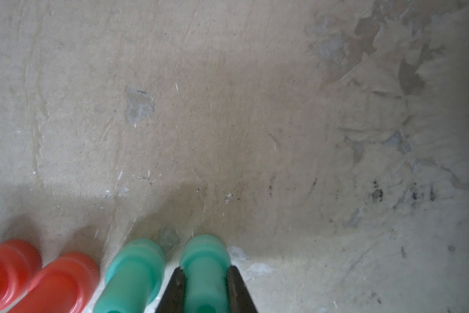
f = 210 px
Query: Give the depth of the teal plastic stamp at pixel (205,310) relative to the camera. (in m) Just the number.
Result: 0.077
